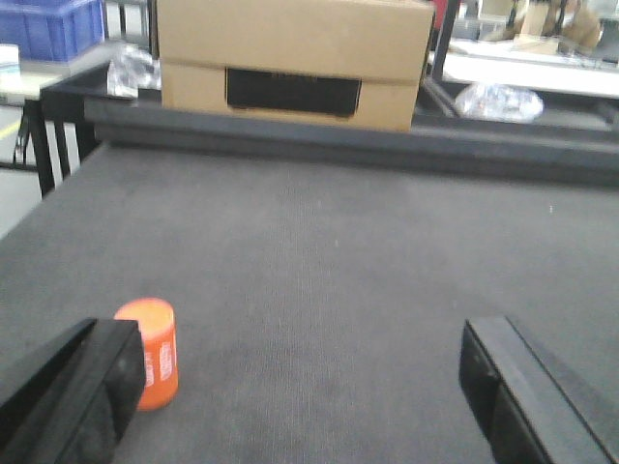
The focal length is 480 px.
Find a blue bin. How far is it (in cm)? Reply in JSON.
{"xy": [50, 29], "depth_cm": 136.1}
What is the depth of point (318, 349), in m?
0.482
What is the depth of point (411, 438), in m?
0.404
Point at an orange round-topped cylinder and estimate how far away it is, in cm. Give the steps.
Pixel: (153, 313)
Endpoints: (140, 298), (166, 403)
Span in the image = √((166 − 140)² + (403 − 298)²) = 108 px
True span ≈ 9.0 cm
Distance from the camera = focal length × true span / span in the image = 480 × 9.0 / 108 = 40.0 cm
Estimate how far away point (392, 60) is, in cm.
84.9
